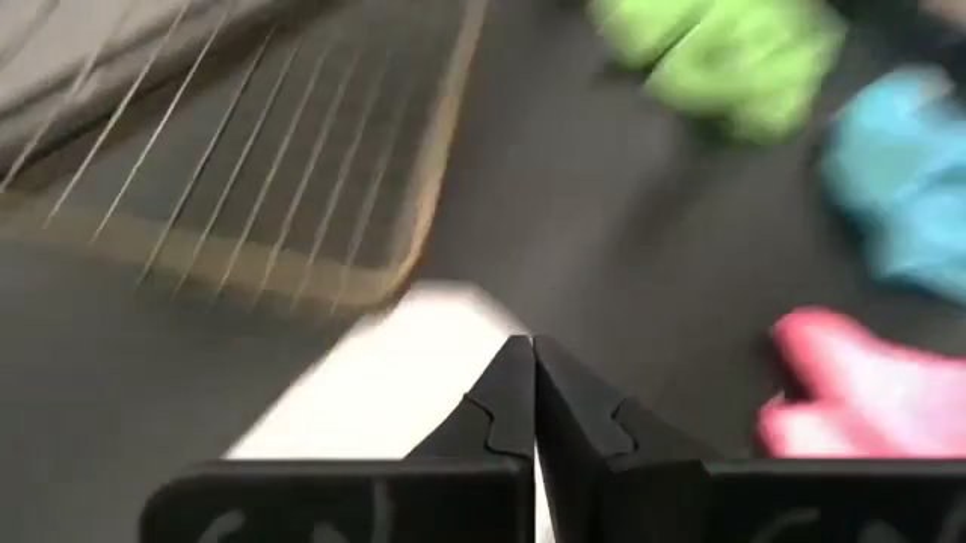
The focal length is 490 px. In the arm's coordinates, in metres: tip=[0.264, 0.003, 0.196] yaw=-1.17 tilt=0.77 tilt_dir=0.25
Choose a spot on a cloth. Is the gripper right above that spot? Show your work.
Cloth: pixel (894, 160)
Where the gripper would land: (455, 441)
Offset right in the image ≈ 0.348 m
Offset up in the image ≈ 0.215 m
Image right, in the arm's axes = (cos(yaw), sin(yaw)) = (cos(-1.17), sin(-1.17)) = (0.390, -0.921)
Image up, in the arm's axes = (-sin(yaw), cos(yaw)) = (0.921, 0.390)
Move = offset right × image right + offset up × image up = 0.348 × (0.390, -0.921) + 0.215 × (0.921, 0.390) = (0.334, -0.237) m
Goal = tip + move = (0.264, 0.003) + (0.334, -0.237) = (0.598, -0.234) m
Length of the move = √(0.334² + (-0.237)²) = 0.410 m
Lined up (within 0.02 m)? 0.410 ≥ 0.02, so no
